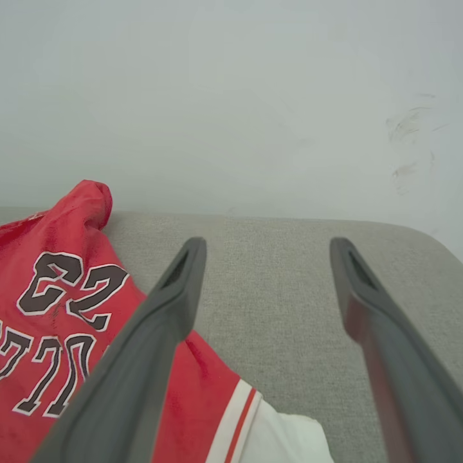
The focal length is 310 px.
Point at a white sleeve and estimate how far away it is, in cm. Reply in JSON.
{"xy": [286, 436], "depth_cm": 20.6}
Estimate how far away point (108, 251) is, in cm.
33.0
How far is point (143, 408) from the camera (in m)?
0.063
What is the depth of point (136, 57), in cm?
51.9
